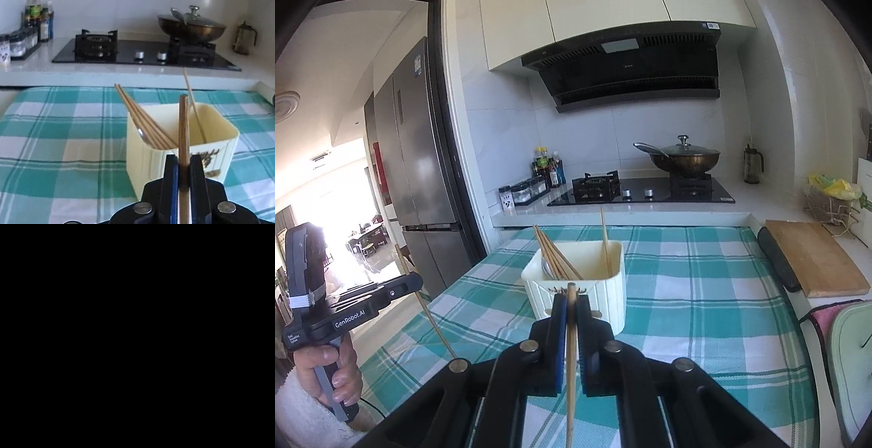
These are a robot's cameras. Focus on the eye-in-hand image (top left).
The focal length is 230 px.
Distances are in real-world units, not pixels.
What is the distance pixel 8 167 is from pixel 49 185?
10.7cm

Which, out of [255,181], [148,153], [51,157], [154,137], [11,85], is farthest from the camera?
[11,85]

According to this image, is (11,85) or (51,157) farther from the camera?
(11,85)

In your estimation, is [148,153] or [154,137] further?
[154,137]

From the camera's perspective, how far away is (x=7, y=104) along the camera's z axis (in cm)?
76.2

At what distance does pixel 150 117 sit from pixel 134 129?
6.9 centimetres

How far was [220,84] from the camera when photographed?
2.628 ft

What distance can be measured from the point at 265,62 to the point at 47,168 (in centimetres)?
113.2

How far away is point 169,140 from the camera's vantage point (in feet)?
1.305

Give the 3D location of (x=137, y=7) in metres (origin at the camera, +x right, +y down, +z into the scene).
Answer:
(-0.016, -0.572, 1.189)

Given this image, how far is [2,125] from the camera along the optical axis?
0.535 metres

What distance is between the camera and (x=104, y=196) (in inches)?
15.02

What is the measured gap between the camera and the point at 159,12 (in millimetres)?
1211

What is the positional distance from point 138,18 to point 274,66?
777mm

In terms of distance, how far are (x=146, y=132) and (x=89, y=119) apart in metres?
0.262

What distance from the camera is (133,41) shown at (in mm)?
1185

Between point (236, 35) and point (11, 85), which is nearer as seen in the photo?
point (11, 85)

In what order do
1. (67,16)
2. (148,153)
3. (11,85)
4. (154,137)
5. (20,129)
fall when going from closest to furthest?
1. (148,153)
2. (154,137)
3. (20,129)
4. (11,85)
5. (67,16)

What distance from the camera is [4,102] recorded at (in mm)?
757

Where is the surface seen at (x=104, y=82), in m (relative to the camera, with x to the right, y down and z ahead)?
(-0.110, -0.096, 0.758)

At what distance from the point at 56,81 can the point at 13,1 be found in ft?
1.644

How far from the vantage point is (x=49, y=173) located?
413mm

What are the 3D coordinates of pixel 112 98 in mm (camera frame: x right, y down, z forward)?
(-77, -39, 705)
